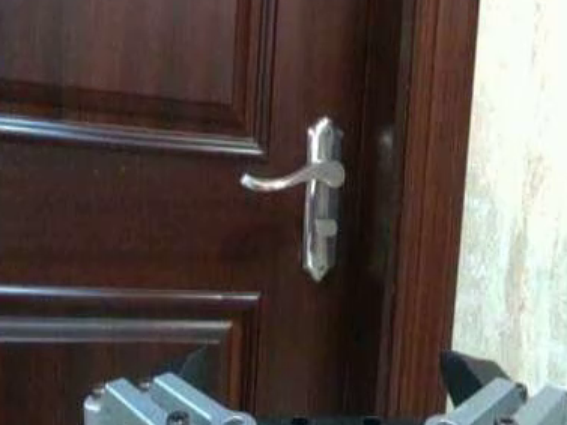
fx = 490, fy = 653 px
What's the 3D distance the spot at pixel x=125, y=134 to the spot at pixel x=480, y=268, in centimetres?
41.0
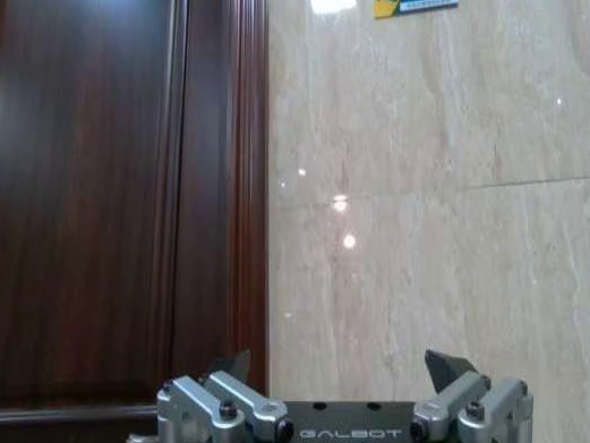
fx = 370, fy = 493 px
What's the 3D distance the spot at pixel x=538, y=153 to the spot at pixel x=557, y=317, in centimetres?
15.8
